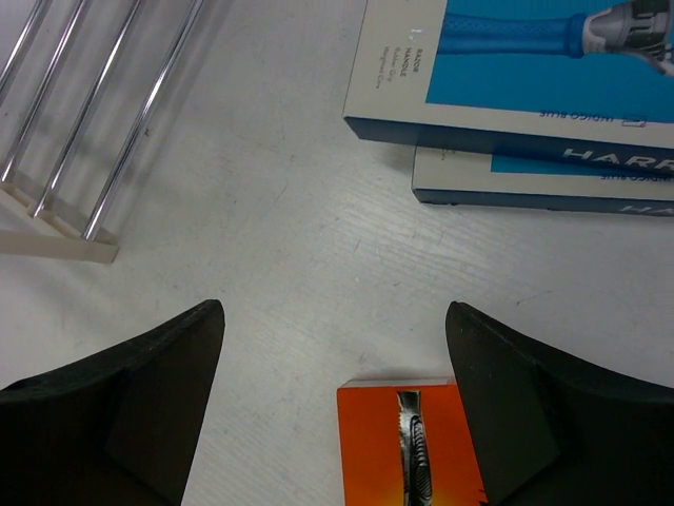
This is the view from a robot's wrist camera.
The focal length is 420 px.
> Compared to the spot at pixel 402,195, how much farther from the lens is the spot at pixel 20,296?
The spot at pixel 20,296 is farther by 0.103 meters.
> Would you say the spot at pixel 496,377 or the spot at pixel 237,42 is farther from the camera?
It would be the spot at pixel 237,42.
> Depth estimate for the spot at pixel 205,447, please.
Depth: 0.294 meters.
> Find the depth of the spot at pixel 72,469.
Maybe 0.067 meters.
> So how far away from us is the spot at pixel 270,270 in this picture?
Its depth is about 0.291 meters.
